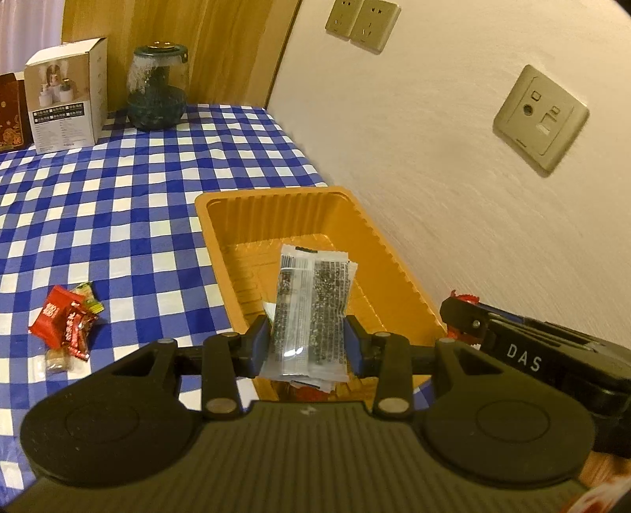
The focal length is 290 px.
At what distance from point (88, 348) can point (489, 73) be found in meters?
0.511

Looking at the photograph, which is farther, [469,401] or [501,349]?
[501,349]

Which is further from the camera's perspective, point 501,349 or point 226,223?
point 226,223

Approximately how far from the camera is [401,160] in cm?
38.0

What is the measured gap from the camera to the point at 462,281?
1.062 feet

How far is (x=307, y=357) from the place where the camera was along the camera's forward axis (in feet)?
0.467

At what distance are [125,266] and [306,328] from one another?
0.255 m

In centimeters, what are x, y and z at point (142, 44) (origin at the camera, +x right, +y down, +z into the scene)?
(-33.2, -41.4, 41.7)

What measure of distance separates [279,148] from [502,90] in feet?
1.391

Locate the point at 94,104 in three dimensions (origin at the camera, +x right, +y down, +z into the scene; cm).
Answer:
(-37.3, -25.5, 36.9)

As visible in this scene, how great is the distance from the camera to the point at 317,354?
0.470 ft

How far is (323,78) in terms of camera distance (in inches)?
19.17

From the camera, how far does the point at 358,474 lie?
41 mm

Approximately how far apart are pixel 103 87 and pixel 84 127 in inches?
4.18

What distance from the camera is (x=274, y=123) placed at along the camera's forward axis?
2.068ft

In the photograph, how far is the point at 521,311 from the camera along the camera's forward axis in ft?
0.844

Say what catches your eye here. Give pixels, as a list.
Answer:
- clear sesame bar packet (312, 312)

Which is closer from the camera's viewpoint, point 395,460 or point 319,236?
point 395,460
